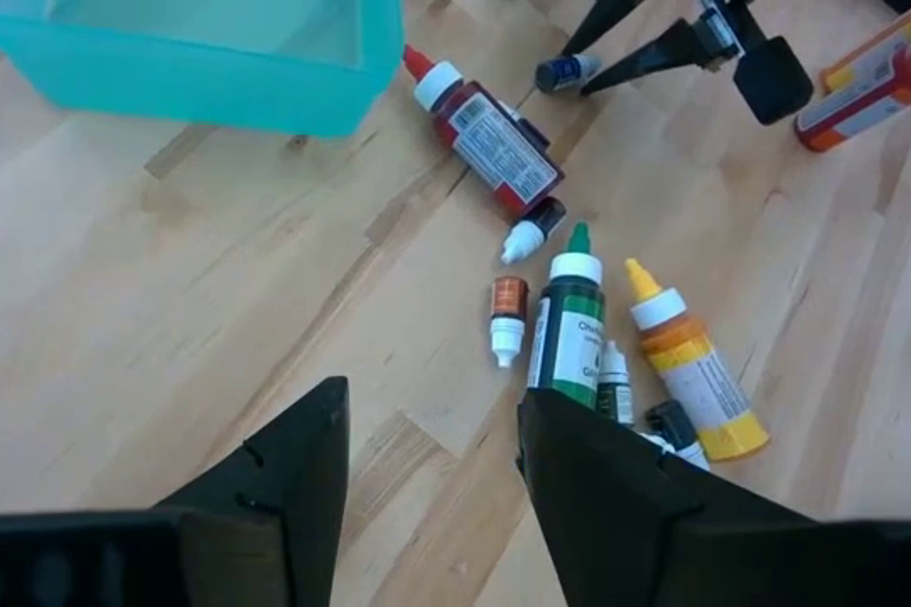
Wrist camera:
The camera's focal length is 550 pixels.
Which way, left or right, should the red bottle located at (886,90) be pushed, as seen from the camera, to bring it to the middle of the picture?
a) right b) left

b

If the two objects switched spots, which would shift left in the camera's view, the green-tipped bottle located at (567,343) or the red bottle located at (886,90)?
a) the green-tipped bottle b) the red bottle

b

If the gripper sweeps from the far left of the camera view to the far right, does it pass the green-tipped bottle located at (567,343) before or after passing its current position?
a) after b) before

a

